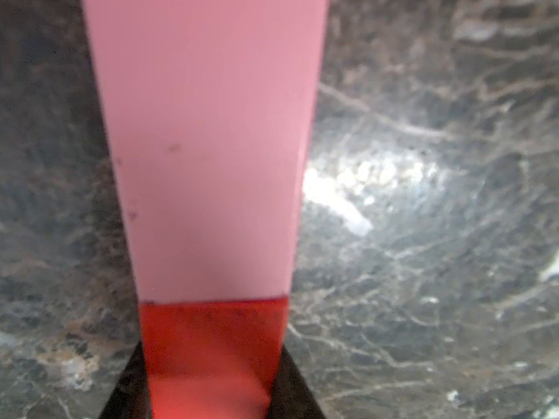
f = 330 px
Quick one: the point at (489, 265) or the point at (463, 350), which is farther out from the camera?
the point at (463, 350)
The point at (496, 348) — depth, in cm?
around 12.3cm
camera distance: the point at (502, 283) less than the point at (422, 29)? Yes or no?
no
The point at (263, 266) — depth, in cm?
around 6.2cm
